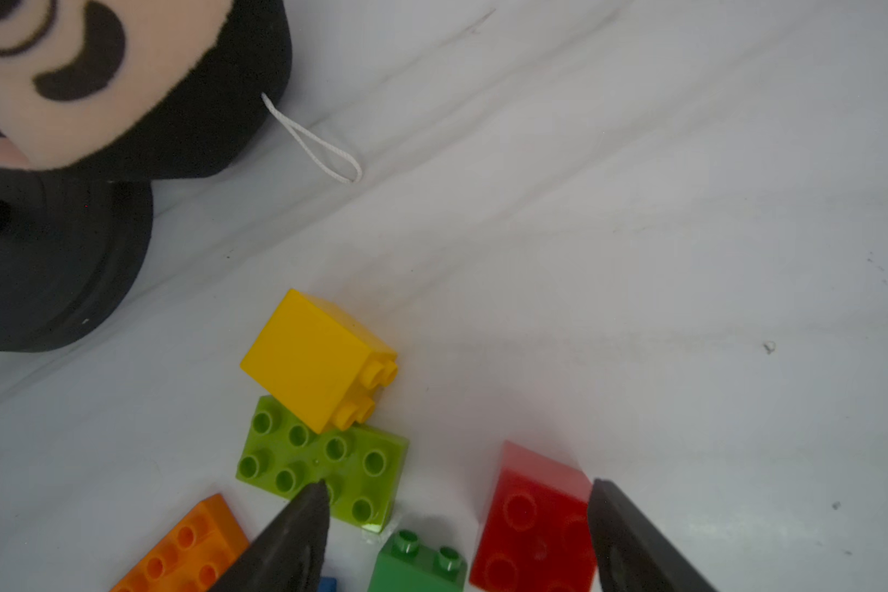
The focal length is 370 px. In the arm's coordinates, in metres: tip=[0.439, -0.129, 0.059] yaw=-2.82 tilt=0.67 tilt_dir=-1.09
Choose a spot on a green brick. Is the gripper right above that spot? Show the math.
Green brick: at (412, 583)
Spot straight below the gripper: (476, 460)
Offset right in the picture ≈ -0.021 m
Offset up in the picture ≈ -0.034 m
Picture right, in the arm's axes = (cos(yaw), sin(yaw)) = (cos(-2.82), sin(-2.82)) = (-0.949, -0.316)
Picture up, in the arm's axes = (-sin(yaw), cos(yaw)) = (0.316, -0.949)
Move = offset right × picture right + offset up × picture up = -0.021 × (-0.949, -0.316) + (-0.034) × (0.316, -0.949) = (0.009, 0.039) m
Target = tip + move = (0.439, -0.129) + (0.009, 0.039) = (0.448, -0.090) m
Distance to move = √(0.009² + 0.039²) = 0.040 m
Lined up (within 0.02 m)? 0.040 ≥ 0.02, so no
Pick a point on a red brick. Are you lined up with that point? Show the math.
Red brick: at (536, 538)
Spot straight below the gripper: (476, 460)
Offset right in the picture ≈ 0.019 m
Offset up in the picture ≈ -0.009 m
Picture right, in the arm's axes = (cos(yaw), sin(yaw)) = (cos(-2.82), sin(-2.82)) = (-0.949, -0.316)
Picture up, in the arm's axes = (-sin(yaw), cos(yaw)) = (0.316, -0.949)
Move = offset right × picture right + offset up × picture up = 0.019 × (-0.949, -0.316) + (-0.009) × (0.316, -0.949) = (-0.021, 0.003) m
Target = tip + move = (0.439, -0.129) + (-0.021, 0.003) = (0.418, -0.126) m
Distance to move = √((-0.021)² + 0.003²) = 0.021 m
Lined up (within 0.02 m)? 0.021 ≥ 0.02, so no
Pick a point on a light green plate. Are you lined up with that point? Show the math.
Light green plate: at (322, 465)
Spot straight below the gripper: (476, 460)
Offset right in the picture ≈ -0.059 m
Offset up in the picture ≈ -0.001 m
Picture right, in the arm's axes = (cos(yaw), sin(yaw)) = (cos(-2.82), sin(-2.82)) = (-0.949, -0.316)
Picture up, in the arm's axes = (-sin(yaw), cos(yaw)) = (0.316, -0.949)
Move = offset right × picture right + offset up × picture up = -0.059 × (-0.949, -0.316) + (-0.001) × (0.316, -0.949) = (0.056, 0.020) m
Target = tip + move = (0.439, -0.129) + (0.056, 0.020) = (0.495, -0.109) m
Distance to move = √(0.056² + 0.020²) = 0.059 m
Lined up (within 0.02 m)? 0.059 ≥ 0.02, so no
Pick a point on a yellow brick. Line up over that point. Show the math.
Yellow brick: at (315, 358)
Spot straight below the gripper: (476, 460)
Offset right in the picture ≈ -0.052 m
Offset up in the picture ≈ 0.036 m
Picture right, in the arm's axes = (cos(yaw), sin(yaw)) = (cos(-2.82), sin(-2.82)) = (-0.949, -0.316)
Picture up, in the arm's axes = (-sin(yaw), cos(yaw)) = (0.316, -0.949)
Move = offset right × picture right + offset up × picture up = -0.052 × (-0.949, -0.316) + 0.036 × (0.316, -0.949) = (0.061, -0.018) m
Target = tip + move = (0.439, -0.129) + (0.061, -0.018) = (0.500, -0.147) m
Distance to move = √(0.061² + (-0.018)²) = 0.064 m
Lined up already (within 0.02 m)? 0.064 ≥ 0.02, so no
